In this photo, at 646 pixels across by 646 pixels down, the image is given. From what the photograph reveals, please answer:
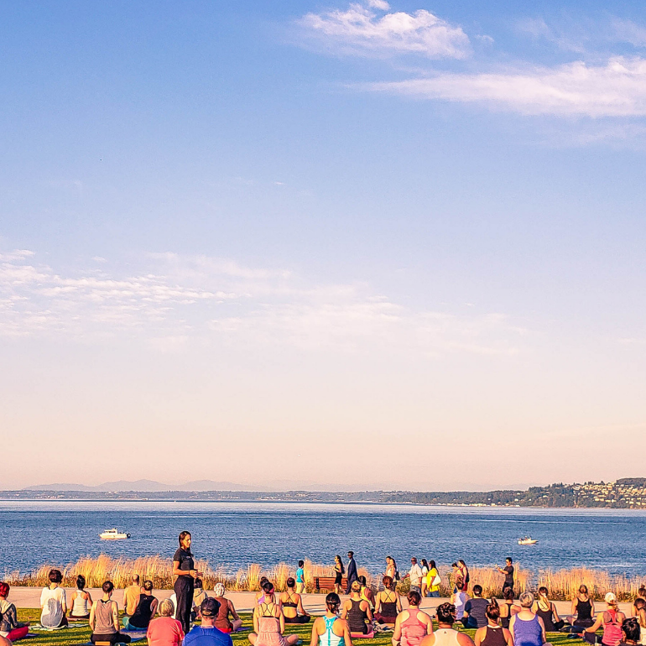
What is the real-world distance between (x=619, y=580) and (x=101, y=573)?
835 inches

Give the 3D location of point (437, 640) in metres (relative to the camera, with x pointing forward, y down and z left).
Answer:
(10.61, 4.11, -1.47)

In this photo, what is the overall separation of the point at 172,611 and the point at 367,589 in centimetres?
694

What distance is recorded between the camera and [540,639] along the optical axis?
14.6m

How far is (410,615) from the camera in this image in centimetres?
1501

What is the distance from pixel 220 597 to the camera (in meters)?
15.6

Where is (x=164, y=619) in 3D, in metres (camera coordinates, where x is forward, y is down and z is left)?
(13.73, 5.06, 2.68)

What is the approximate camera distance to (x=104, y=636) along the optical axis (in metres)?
15.7

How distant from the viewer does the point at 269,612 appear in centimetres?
1573

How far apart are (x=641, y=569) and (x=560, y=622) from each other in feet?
163

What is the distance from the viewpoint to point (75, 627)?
61.5 ft

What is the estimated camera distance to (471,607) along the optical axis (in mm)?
16728

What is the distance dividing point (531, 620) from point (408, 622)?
7.09 feet

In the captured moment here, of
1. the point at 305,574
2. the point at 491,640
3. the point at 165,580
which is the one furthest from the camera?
the point at 165,580

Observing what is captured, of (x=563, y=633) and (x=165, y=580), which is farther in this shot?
(x=165, y=580)

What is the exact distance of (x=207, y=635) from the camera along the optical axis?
10.7 meters

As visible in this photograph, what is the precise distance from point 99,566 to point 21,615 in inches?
482

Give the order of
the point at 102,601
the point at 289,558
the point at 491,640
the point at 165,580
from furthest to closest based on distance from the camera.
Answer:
the point at 289,558, the point at 165,580, the point at 102,601, the point at 491,640

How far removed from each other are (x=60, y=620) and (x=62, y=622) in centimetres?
20

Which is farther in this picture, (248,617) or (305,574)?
(305,574)

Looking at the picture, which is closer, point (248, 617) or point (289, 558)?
point (248, 617)

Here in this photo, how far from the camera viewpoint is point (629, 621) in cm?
1136

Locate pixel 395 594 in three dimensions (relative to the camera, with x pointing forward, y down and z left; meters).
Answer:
(20.29, 6.73, -1.77)
